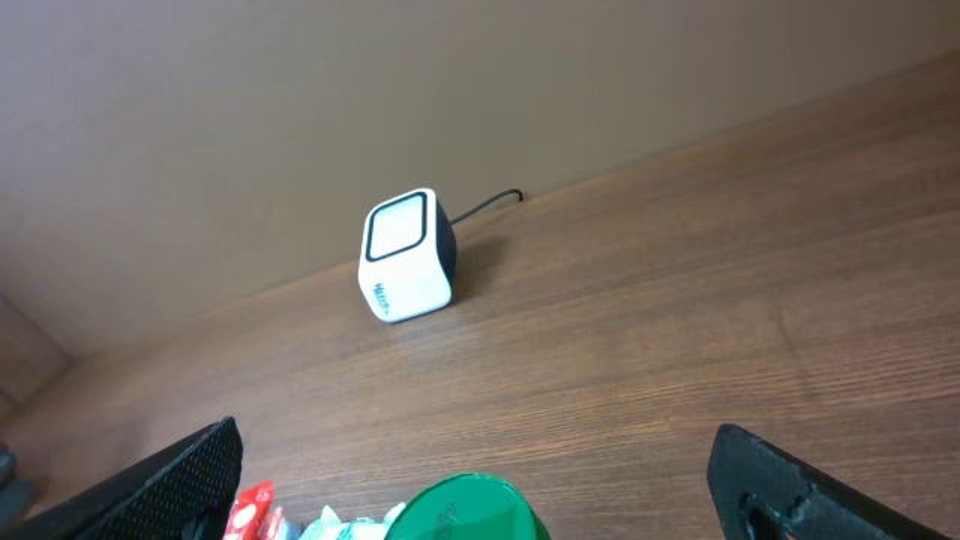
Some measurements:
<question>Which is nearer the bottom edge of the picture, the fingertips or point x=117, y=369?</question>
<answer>The fingertips are nearer the bottom of the picture than point x=117, y=369.</answer>
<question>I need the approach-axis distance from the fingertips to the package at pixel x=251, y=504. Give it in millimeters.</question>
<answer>Roughly 142 mm ahead of the tips.</answer>
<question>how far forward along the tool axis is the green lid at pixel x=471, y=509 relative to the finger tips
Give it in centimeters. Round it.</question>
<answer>6 cm or so.</answer>
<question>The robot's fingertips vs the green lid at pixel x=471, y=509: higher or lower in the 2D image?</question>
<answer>In the 2D image, the robot's fingertips appear higher than the green lid at pixel x=471, y=509.</answer>
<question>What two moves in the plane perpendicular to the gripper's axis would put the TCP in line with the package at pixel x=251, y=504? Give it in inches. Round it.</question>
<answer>The alignment correction needed for the package at pixel x=251, y=504 in gripper coordinates is 6 in to the left and 7 in down.</answer>
